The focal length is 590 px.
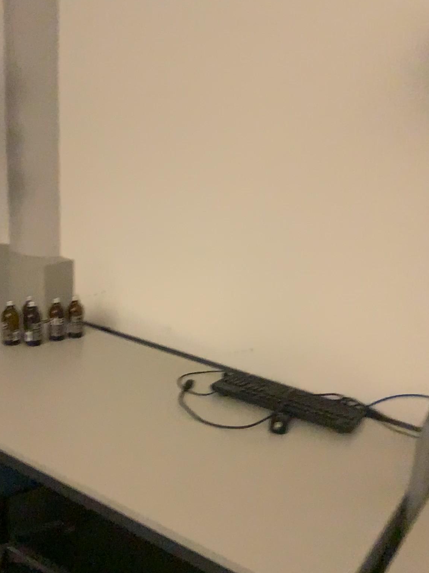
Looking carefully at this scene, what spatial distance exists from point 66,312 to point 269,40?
1.20 m

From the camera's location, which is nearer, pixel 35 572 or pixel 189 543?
pixel 189 543

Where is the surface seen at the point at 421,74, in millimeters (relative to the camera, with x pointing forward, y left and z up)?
(1653, -565, 580)

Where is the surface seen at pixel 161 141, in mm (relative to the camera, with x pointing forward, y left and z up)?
(2178, 194, 528)

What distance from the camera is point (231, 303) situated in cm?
213

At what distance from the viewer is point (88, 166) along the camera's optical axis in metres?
2.39

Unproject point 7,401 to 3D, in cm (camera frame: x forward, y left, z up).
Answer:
(174, 61, -34)

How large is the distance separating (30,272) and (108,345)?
0.54 metres

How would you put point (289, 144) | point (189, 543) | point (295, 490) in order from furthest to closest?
point (289, 144), point (295, 490), point (189, 543)

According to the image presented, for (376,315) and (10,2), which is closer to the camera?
(376,315)

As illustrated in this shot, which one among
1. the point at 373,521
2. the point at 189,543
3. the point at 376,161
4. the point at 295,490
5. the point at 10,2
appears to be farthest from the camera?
the point at 10,2

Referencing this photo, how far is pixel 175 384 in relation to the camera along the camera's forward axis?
6.32 feet

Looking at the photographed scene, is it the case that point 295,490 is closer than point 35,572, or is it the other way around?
point 295,490

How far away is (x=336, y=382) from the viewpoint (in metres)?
1.96

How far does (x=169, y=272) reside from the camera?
7.43 ft

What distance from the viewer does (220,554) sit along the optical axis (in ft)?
3.85

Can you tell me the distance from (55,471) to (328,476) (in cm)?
67

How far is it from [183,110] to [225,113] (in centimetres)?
17

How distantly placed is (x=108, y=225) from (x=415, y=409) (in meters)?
1.34

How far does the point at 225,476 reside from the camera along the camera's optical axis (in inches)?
56.1

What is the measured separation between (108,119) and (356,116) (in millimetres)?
989

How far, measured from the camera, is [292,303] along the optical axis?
2.00m

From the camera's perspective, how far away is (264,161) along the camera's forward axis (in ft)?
6.44
